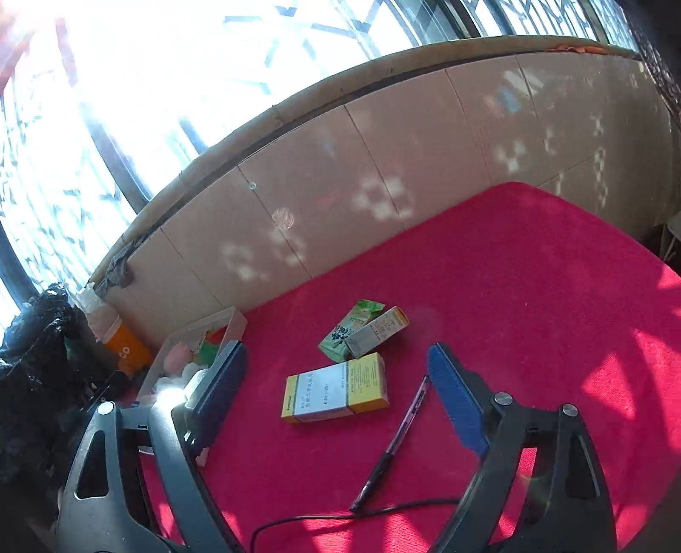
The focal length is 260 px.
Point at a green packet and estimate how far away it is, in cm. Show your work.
Position in the image: (365, 309)
Edge pixels: (328, 357), (378, 302)
Span in pixels = √((378 − 328)² + (357 − 302)²) = 74 px
True span ≈ 9.6 cm
Depth = focal length × true span ÷ span in pixels = 260 × 9.6 ÷ 74 = 33.7 cm
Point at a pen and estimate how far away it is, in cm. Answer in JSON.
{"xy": [372, 483], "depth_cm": 17.0}
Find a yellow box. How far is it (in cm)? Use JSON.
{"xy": [353, 386], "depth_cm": 24.4}
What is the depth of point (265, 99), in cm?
50.9
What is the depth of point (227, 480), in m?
0.228
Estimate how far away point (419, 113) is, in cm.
36.4
